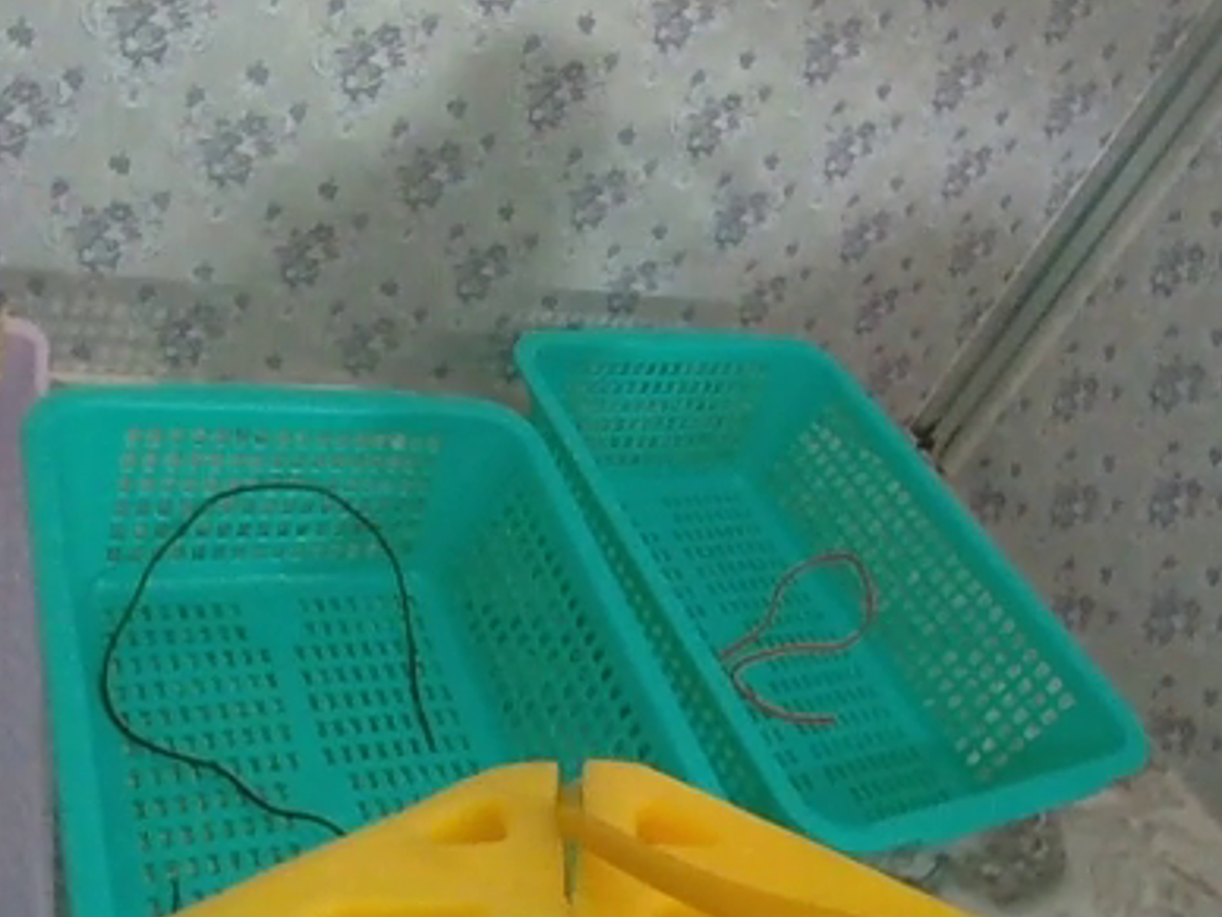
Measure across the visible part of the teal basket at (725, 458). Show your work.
Real span ≈ 34.9 cm
Edges: (592, 331), (986, 823)
Span in the image = √((986 - 592)² + (823 - 331)²) = 630 px
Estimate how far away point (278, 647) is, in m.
0.62
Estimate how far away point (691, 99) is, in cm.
75.9
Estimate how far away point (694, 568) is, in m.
0.79
